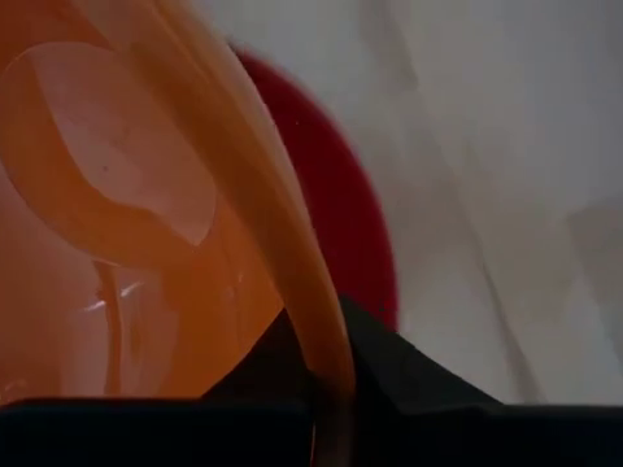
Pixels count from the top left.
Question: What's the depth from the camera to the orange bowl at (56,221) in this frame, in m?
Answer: about 0.14 m

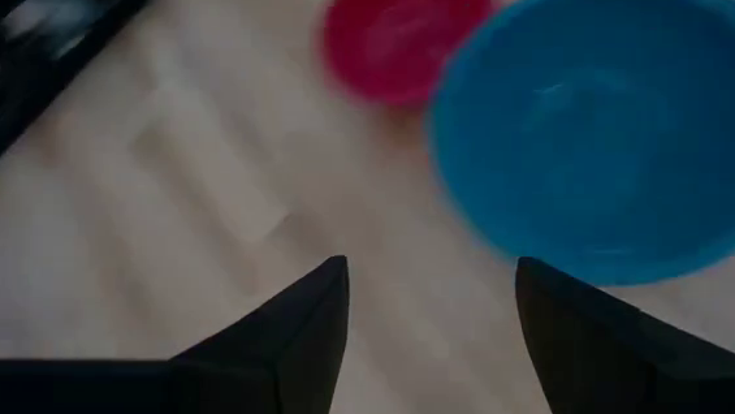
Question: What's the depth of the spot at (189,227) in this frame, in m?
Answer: about 0.34 m

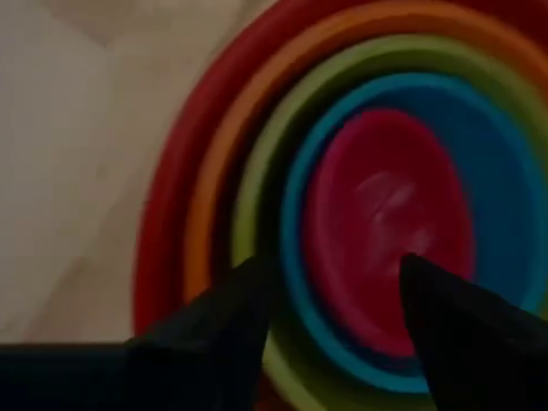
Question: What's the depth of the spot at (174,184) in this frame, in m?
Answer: about 0.13 m

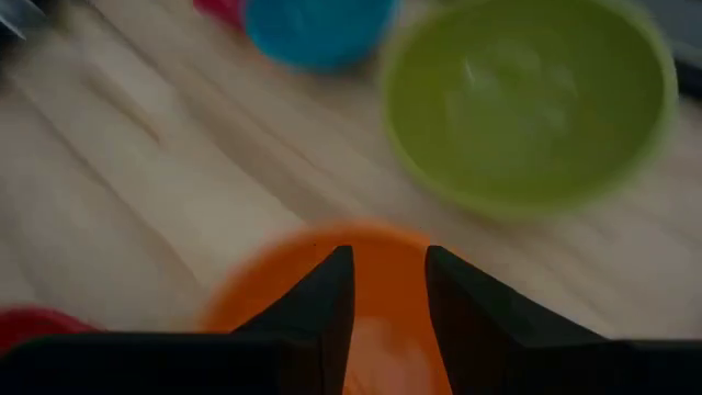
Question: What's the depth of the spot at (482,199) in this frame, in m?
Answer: about 0.23 m

